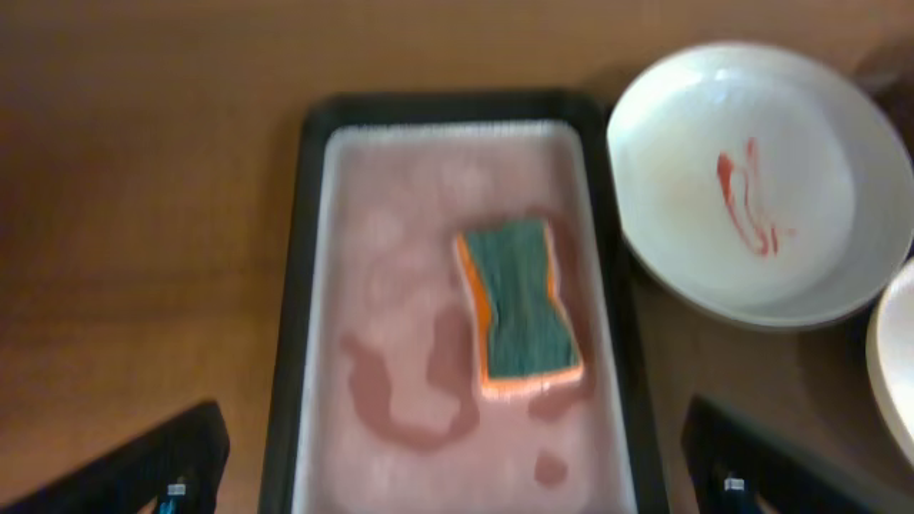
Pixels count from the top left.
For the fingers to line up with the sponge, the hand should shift 36 millimeters right.
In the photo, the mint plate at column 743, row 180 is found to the right of the gripper.
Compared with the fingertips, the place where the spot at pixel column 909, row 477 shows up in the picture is lower.
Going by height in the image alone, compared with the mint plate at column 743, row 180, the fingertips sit lower.
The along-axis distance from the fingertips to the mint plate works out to 229 millimeters.
